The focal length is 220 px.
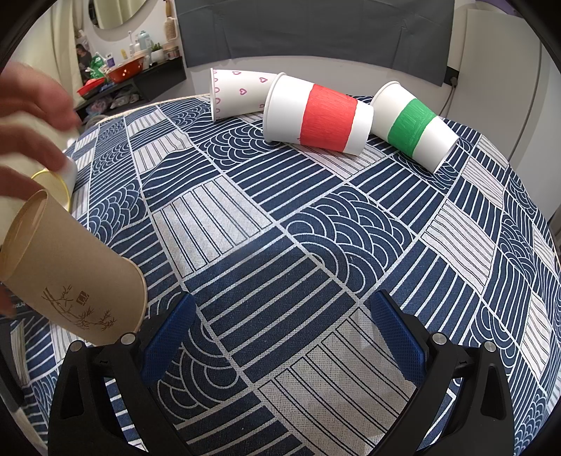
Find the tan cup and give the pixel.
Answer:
(70, 280)

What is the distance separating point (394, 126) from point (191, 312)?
23.1 cm

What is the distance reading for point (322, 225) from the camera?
0.480ft

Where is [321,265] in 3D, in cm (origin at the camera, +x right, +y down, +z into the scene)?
(2.5, 1.9, 12.8)

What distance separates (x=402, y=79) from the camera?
61.2cm

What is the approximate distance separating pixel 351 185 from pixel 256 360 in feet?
0.481

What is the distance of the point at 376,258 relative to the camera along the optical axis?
129mm

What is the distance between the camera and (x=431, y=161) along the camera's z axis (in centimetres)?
16.5

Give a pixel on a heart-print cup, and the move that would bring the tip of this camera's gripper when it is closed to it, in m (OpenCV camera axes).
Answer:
(238, 93), offset (-0.050, -0.204, 0.086)

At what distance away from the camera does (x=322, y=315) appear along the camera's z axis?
110 millimetres

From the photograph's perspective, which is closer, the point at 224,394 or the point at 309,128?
the point at 224,394

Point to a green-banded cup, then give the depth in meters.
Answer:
(414, 126), 0.158 meters

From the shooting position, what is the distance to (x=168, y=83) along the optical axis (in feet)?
2.244

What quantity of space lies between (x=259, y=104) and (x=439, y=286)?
270 millimetres

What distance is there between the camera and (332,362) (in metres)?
0.095

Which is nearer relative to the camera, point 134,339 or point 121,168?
point 134,339

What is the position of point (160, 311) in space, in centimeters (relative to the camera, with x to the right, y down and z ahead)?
(-7.2, 4.7, 11.1)

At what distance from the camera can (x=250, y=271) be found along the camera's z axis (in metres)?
0.127

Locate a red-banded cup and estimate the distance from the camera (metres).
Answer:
(315, 114), 0.157 metres

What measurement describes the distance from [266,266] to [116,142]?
1.133 ft

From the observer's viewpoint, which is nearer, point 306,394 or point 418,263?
point 306,394
